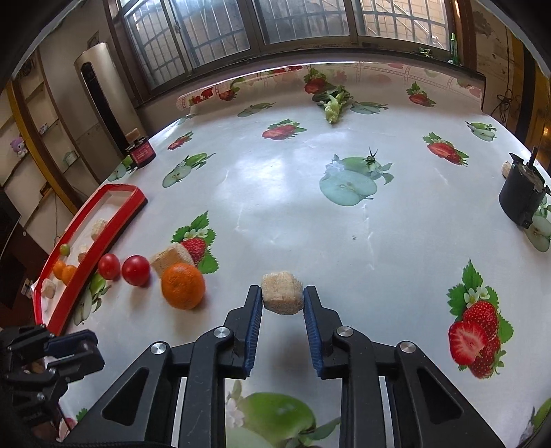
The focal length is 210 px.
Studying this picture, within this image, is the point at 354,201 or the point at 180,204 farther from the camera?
the point at 180,204

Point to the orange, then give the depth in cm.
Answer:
[183, 286], 14.0 cm

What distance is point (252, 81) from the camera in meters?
0.423

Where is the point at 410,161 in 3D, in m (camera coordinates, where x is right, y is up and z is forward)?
(0.162, 0.095, 0.218)

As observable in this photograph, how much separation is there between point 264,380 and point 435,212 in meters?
0.205

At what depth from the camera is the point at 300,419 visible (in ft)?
0.309

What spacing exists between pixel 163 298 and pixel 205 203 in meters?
0.122

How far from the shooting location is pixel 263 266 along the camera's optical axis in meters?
0.170

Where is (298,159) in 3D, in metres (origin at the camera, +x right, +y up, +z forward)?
(0.023, 0.099, 0.258)

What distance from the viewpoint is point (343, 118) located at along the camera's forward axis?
32.2cm

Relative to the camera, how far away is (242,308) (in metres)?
0.100

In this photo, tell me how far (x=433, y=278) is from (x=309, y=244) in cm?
10.6

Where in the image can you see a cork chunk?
[282,292]

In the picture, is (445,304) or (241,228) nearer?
(445,304)

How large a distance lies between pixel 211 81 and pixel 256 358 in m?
1.690

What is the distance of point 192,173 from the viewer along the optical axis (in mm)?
299

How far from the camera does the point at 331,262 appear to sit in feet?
0.525

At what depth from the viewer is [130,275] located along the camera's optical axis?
16.7 centimetres

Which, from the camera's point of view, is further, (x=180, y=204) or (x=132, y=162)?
(x=132, y=162)
